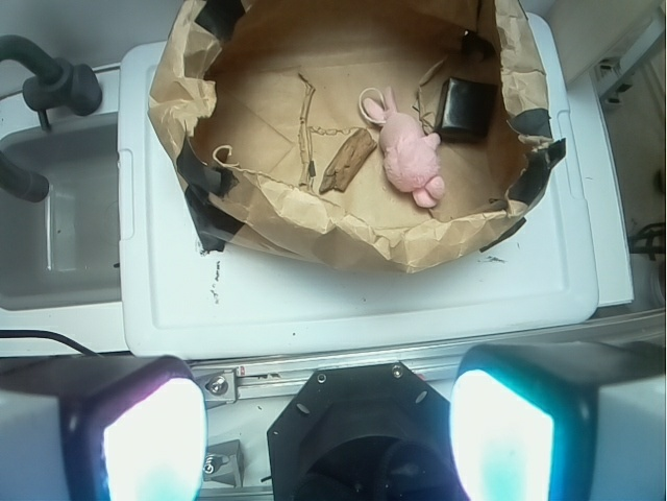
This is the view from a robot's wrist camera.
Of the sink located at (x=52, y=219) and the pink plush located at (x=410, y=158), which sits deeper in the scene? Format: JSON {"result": "sink"}
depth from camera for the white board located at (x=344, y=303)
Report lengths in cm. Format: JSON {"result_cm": 30.3}
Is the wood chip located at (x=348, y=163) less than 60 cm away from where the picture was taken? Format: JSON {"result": true}
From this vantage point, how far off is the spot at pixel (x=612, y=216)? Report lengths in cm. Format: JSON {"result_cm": 30.3}
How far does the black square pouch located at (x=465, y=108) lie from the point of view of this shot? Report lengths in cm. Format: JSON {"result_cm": 28.4}
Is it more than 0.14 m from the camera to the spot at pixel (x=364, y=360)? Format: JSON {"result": true}
